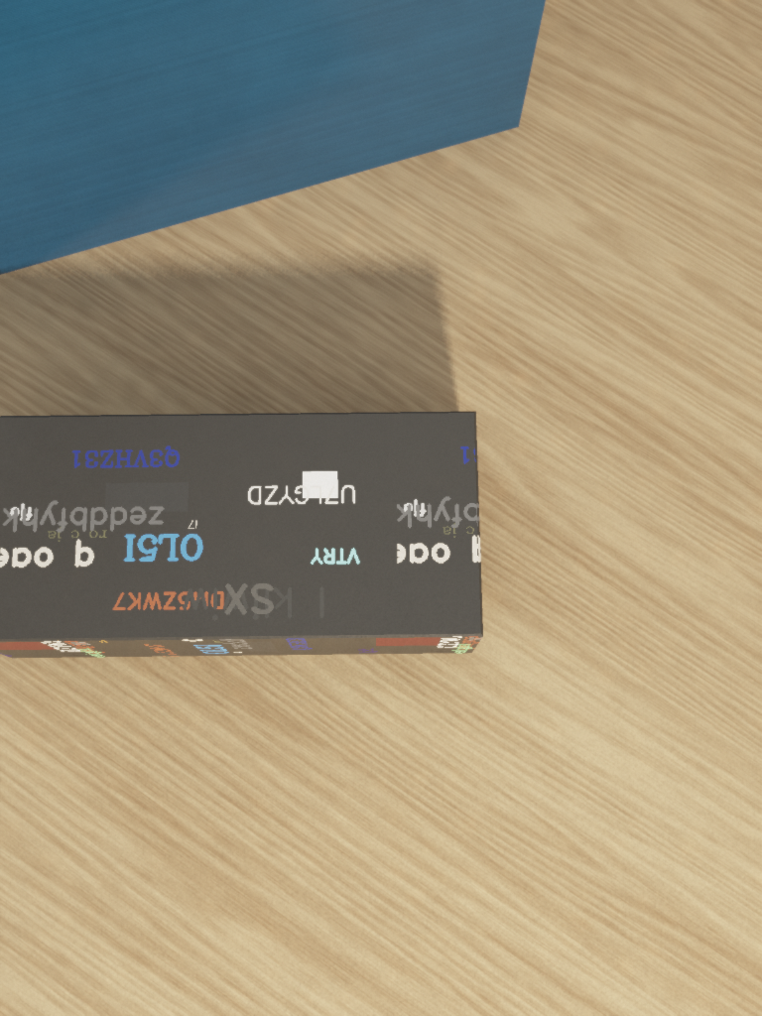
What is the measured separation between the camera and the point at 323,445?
1.287 ft

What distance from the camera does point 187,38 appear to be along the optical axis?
361mm

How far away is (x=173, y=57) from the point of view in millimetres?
368

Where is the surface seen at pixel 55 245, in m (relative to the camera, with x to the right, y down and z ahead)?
(-0.129, -0.103, 0.453)

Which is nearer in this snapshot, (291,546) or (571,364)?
(291,546)

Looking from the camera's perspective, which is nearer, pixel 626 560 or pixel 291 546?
pixel 291 546

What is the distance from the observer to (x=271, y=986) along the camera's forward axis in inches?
15.65

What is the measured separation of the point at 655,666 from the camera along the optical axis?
42.4 centimetres

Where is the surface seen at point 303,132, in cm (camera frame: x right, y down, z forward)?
(-2.9, -14.1, 43.1)

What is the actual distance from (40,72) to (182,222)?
0.377 ft

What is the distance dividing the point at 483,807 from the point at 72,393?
222 millimetres

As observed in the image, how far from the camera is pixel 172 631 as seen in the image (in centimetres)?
37.7

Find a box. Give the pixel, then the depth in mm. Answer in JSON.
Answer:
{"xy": [239, 535], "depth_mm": 385}

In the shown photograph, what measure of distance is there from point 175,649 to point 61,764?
0.063 metres

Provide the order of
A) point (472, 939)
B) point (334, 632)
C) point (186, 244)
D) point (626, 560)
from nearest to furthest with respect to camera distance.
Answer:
point (334, 632) < point (472, 939) < point (626, 560) < point (186, 244)

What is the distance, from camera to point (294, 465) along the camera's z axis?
39.0 cm

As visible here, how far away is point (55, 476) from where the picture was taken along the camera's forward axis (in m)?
0.389

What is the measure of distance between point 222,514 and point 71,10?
0.160 m
